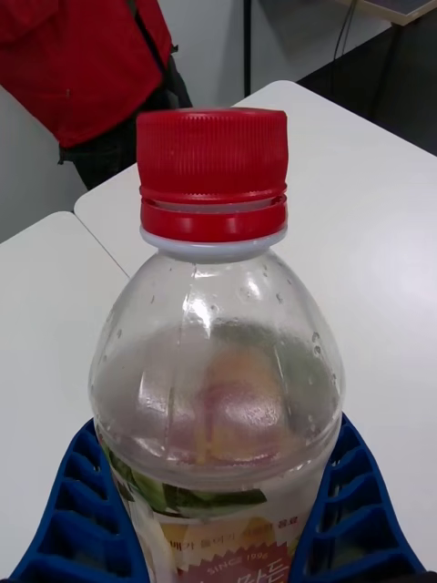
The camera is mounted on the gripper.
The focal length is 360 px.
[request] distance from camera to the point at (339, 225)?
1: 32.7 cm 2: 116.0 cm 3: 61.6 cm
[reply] 3: 61.6 cm
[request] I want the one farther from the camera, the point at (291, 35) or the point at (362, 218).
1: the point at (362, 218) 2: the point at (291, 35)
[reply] 2: the point at (291, 35)
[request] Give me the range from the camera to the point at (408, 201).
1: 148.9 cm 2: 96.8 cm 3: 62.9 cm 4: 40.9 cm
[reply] 3: 62.9 cm
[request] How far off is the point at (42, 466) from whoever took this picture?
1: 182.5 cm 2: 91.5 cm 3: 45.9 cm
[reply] 3: 45.9 cm
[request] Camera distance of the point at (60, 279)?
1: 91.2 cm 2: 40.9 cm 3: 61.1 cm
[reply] 3: 61.1 cm
